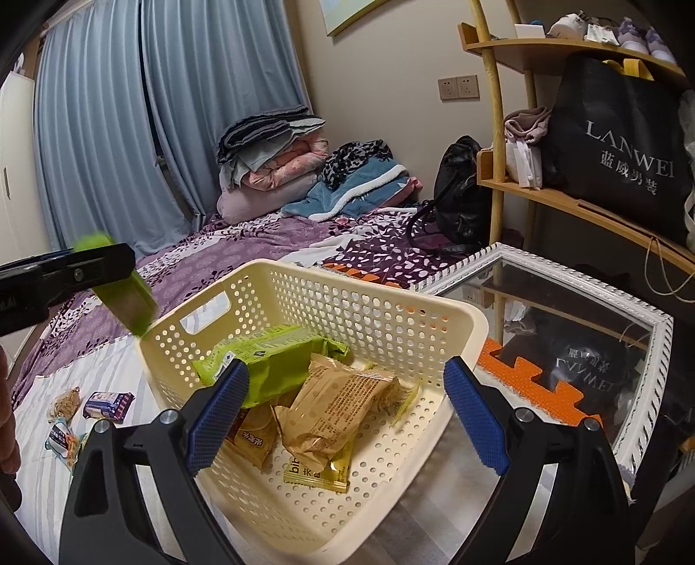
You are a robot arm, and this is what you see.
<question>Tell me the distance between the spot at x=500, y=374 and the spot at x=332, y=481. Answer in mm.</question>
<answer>190</answer>
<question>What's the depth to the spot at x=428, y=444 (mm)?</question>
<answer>100</answer>
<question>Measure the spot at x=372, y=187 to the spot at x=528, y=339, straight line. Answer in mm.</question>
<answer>933</answer>
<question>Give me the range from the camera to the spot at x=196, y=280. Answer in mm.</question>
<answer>815</answer>
